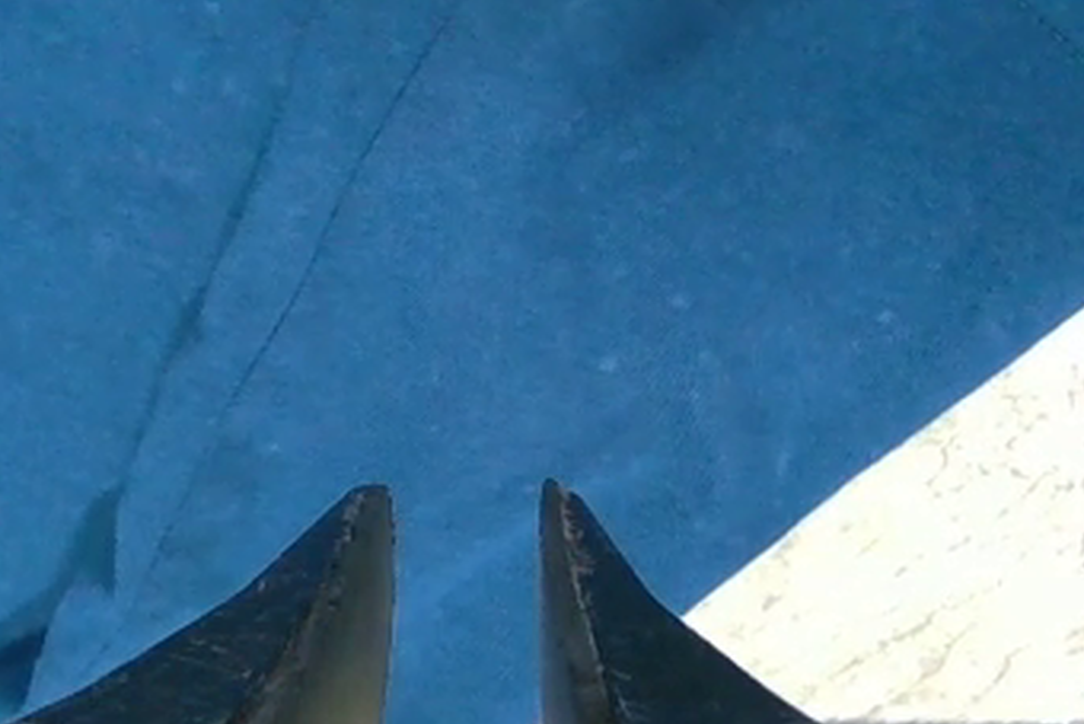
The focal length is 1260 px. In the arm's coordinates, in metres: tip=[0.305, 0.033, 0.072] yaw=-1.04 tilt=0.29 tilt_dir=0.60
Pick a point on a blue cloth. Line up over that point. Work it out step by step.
Blue cloth: at (103, 87)
Where the gripper would land: (484, 272)
Gap right in the image ≈ -0.056 m
Gap up in the image ≈ 0.031 m
Image right, in the arm's axes = (cos(yaw), sin(yaw)) = (cos(-1.04), sin(-1.04)) = (0.506, -0.862)
Image up, in the arm's axes = (-sin(yaw), cos(yaw)) = (0.862, 0.506)
Move = gap right × image right + gap up × image up = -0.056 × (0.506, -0.862) + 0.031 × (0.862, 0.506) = (-0.002, 0.064) m
New position = tip + move = (0.305, 0.033) + (-0.002, 0.064) = (0.303, 0.097) m
Length of the move = √((-0.002)² + 0.064²) = 0.064 m
Lined up before moving (within 0.02 m)? 0.064 ≥ 0.02, so no
